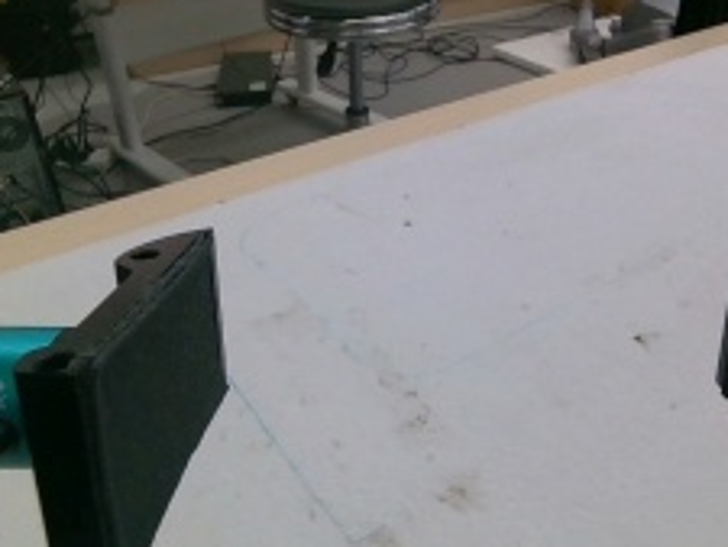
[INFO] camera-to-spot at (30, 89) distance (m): 2.56
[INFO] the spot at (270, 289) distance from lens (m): 0.38
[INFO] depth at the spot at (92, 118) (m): 2.24
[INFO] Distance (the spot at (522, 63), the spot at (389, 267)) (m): 2.31
